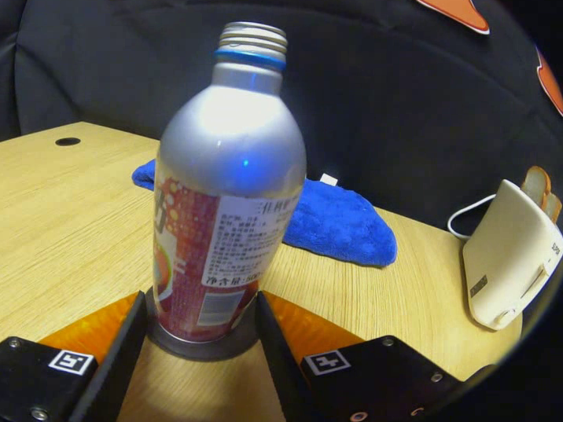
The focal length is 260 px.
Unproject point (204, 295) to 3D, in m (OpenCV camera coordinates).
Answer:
(-0.030, 0.042, 0.099)

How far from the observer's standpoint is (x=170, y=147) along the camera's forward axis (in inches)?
2.91

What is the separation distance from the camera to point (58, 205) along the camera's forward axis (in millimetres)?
189

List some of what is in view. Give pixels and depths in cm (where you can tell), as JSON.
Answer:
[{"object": "folded blue towel", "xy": [339, 225], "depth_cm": 28.5}, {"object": "dark round coaster", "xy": [198, 349], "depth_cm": 13.0}, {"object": "cream toaster", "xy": [509, 258]}, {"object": "silver metal water bottle", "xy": [229, 192]}]

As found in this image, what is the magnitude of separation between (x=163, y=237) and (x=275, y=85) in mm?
77

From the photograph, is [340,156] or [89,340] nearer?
[89,340]

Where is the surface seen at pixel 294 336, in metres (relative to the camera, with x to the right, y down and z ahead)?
(0.011, 0.065, 0.104)

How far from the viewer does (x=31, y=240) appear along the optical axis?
0.458ft

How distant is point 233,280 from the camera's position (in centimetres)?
9.8

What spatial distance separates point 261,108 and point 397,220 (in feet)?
1.35

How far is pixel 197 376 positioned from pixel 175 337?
0.03m

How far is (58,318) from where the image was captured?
0.334 feet

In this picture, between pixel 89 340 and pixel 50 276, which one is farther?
pixel 50 276

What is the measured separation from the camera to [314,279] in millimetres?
238

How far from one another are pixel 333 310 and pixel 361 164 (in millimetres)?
271

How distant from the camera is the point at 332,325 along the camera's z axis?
0.12 meters

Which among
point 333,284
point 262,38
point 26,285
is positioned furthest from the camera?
point 333,284

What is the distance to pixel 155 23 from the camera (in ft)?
0.88
